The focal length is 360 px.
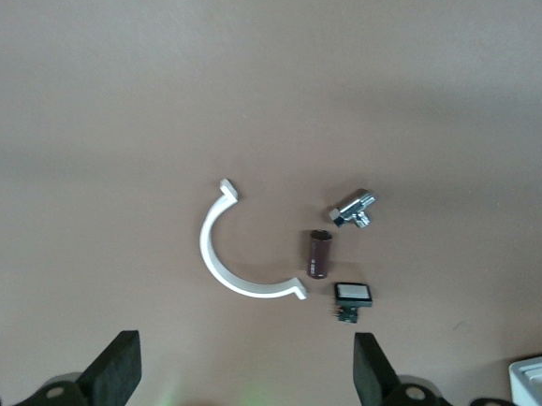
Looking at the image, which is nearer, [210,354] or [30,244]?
[30,244]

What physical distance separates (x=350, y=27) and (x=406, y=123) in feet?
0.41

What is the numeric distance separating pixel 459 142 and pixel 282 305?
324mm

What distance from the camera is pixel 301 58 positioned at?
0.41 m

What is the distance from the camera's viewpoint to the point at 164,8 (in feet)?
1.30

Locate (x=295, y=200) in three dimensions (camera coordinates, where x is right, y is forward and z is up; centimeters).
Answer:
(3.2, 47.4, 0.3)

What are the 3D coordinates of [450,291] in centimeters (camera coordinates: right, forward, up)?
(26.0, 51.8, -12.8)

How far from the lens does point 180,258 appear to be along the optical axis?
20.21 inches

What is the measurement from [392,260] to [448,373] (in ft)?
0.79

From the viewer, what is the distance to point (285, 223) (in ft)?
1.60

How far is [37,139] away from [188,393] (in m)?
0.47

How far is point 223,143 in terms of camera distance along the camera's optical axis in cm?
45.0

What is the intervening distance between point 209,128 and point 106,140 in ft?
0.43

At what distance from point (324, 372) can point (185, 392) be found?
0.794 ft

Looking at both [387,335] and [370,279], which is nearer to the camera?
[370,279]

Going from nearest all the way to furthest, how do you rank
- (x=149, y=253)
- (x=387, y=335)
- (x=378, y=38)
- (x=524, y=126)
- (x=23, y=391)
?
(x=378, y=38) < (x=524, y=126) < (x=149, y=253) < (x=387, y=335) < (x=23, y=391)

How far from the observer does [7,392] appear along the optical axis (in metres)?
0.63

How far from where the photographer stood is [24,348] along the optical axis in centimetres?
59.0

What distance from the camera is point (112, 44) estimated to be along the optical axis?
0.41m

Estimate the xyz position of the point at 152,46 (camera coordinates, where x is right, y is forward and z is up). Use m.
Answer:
(-0.134, 0.412, 0.177)

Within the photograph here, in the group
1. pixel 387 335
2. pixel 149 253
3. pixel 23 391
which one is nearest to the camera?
pixel 149 253

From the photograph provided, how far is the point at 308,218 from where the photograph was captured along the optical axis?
0.48 m

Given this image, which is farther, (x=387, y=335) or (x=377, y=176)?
(x=387, y=335)
